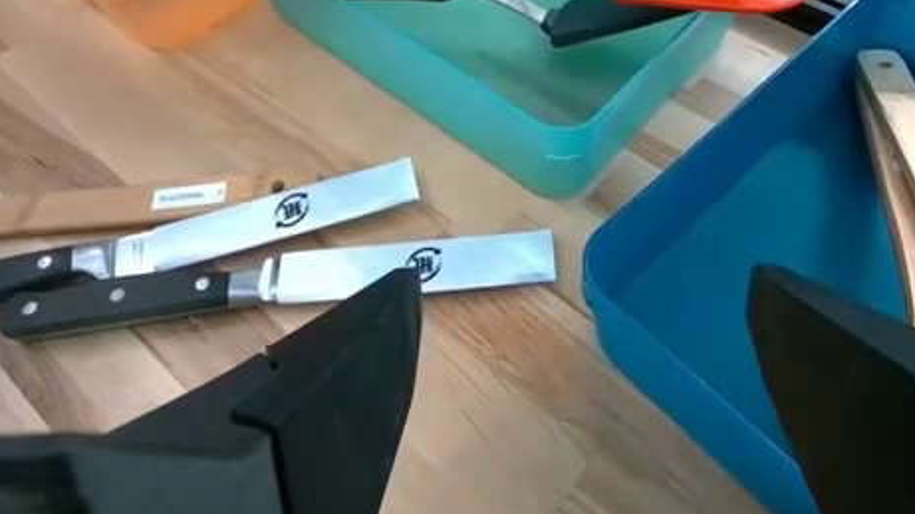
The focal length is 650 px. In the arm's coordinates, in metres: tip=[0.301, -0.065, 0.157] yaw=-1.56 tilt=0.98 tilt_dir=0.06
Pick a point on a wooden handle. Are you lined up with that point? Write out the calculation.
Wooden handle: pixel (66, 209)
Where the gripper would land if lowered straight down: (595, 485)
Offset right in the picture ≈ -0.258 m
Offset up in the picture ≈ 0.125 m
Picture right, in the arm's axes = (cos(yaw), sin(yaw)) = (cos(-1.56), sin(-1.56)) = (0.011, -1.000)
Picture up, in the arm's axes = (-sin(yaw), cos(yaw)) = (1.000, 0.011)
Move = offset right × picture right + offset up × picture up = -0.258 × (0.011, -1.000) + 0.125 × (1.000, 0.011) = (0.122, 0.259) m
Goal = tip + move = (0.301, -0.065) + (0.122, 0.259) = (0.423, 0.194) m
Distance to move = √(0.122² + 0.259²) = 0.286 m
Lined up (within 0.02 m)? 0.286 ≥ 0.02, so no
